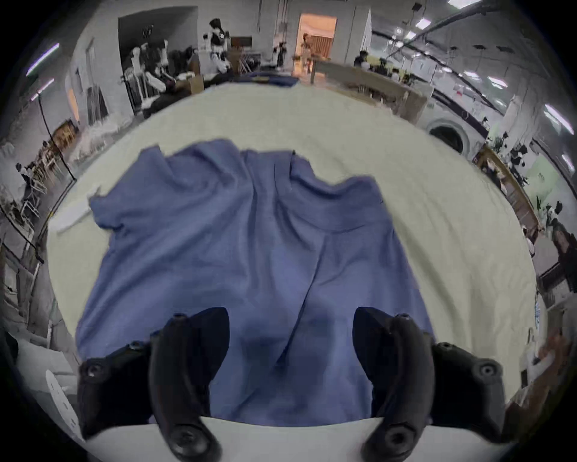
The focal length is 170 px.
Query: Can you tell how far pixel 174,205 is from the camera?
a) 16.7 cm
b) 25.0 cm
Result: a) 16.7 cm
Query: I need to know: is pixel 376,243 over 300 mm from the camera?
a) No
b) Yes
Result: a) No
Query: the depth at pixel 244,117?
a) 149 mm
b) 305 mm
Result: b) 305 mm
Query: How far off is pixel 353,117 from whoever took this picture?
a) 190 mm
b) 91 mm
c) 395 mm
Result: c) 395 mm
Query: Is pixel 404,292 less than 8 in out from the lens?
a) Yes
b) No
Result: a) Yes
